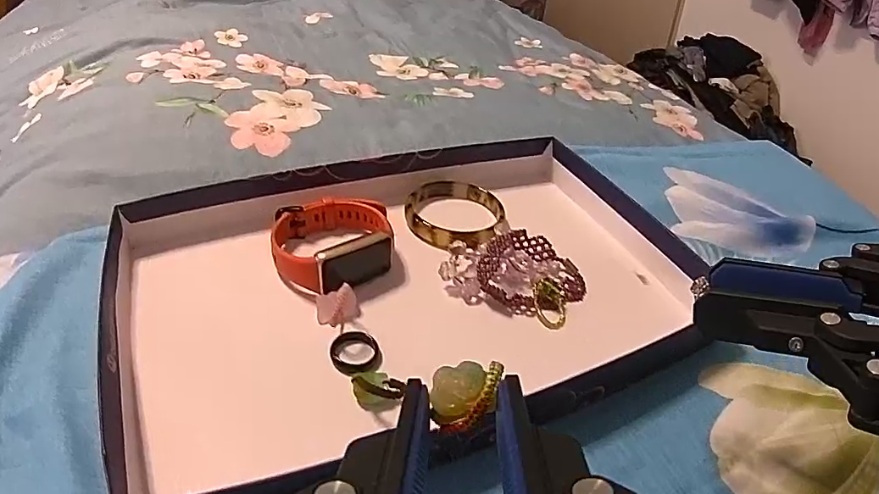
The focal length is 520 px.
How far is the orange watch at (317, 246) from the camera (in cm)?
26.6
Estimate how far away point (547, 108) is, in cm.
71.0
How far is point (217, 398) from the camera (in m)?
0.201
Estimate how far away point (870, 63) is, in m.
1.134
